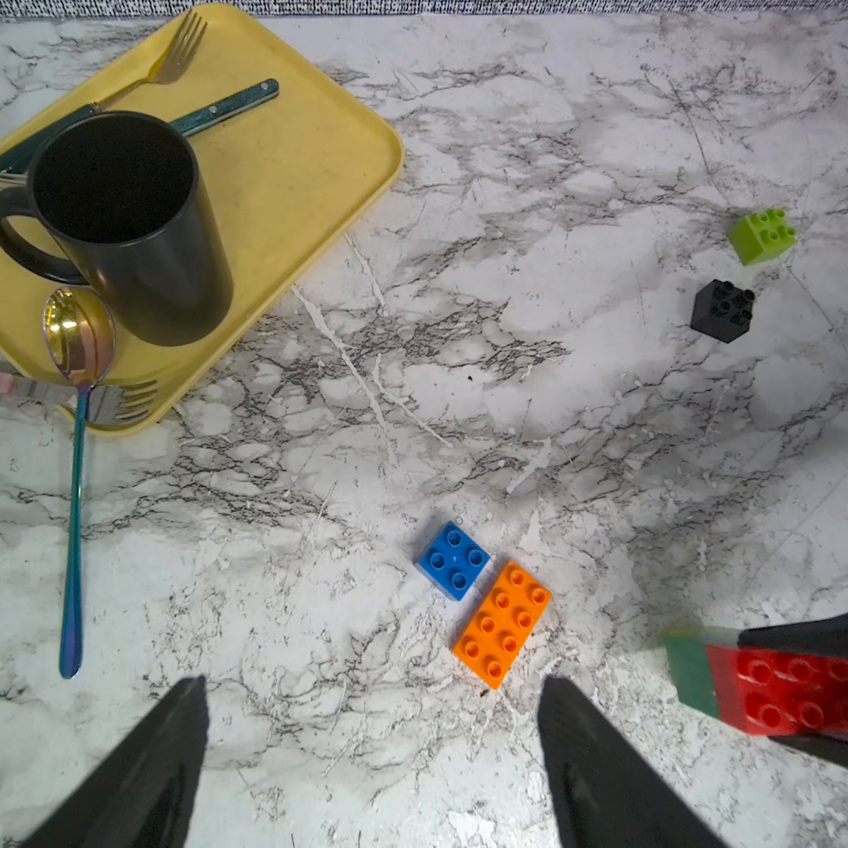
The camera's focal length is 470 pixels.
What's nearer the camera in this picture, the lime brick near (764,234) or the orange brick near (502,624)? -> The orange brick sits closer.
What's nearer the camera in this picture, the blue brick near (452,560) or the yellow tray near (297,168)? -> The blue brick sits closer.
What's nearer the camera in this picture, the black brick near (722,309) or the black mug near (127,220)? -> The black mug sits closer.
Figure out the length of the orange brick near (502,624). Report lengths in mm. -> Looks like 62 millimetres.
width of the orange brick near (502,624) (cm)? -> It's about 3 centimetres across.
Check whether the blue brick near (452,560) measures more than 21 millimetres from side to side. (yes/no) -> yes
